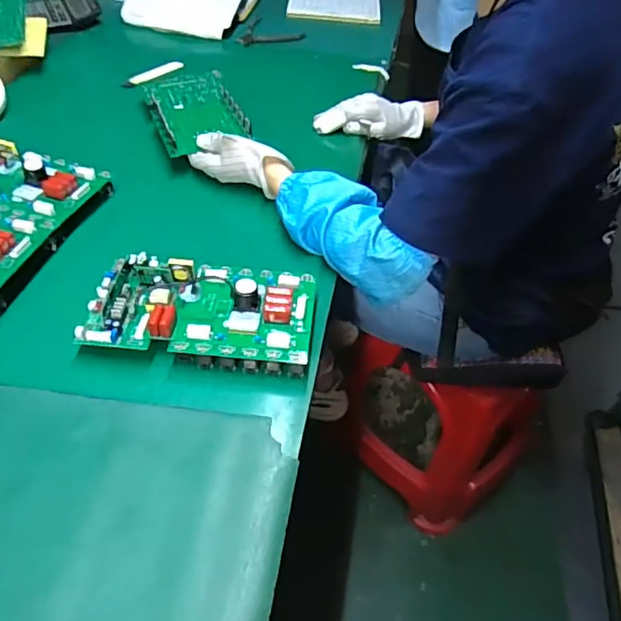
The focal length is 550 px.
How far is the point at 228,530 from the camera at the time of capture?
0.45 m

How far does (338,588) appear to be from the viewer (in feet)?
3.51

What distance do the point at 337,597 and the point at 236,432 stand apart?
708 millimetres

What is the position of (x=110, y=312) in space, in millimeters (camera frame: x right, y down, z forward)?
(-200, 2, 552)

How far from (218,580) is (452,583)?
82.9 centimetres

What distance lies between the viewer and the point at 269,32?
112.1cm

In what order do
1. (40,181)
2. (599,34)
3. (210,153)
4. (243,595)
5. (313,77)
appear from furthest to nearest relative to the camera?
(313,77)
(210,153)
(40,181)
(599,34)
(243,595)

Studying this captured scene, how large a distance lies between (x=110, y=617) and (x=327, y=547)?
77.5 centimetres

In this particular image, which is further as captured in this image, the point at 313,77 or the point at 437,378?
the point at 313,77

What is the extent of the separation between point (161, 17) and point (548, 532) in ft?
4.35

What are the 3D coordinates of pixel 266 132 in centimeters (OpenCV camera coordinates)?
(-6.9, -27.6, 85.3)

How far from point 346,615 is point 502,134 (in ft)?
2.97

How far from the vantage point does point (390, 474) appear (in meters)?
1.10

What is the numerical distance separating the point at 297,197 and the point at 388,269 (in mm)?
152

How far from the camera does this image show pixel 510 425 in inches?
47.23

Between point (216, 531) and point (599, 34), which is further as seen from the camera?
point (599, 34)

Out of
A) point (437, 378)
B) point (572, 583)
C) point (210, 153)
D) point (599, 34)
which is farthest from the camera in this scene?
point (572, 583)

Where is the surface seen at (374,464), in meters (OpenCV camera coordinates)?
(0.127, 0.307, 1.106)

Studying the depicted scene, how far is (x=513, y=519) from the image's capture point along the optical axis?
1.19 m

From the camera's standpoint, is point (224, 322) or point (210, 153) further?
point (210, 153)

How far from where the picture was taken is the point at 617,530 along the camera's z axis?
106.4 cm

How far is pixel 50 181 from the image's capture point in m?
0.67

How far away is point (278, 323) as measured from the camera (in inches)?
22.00
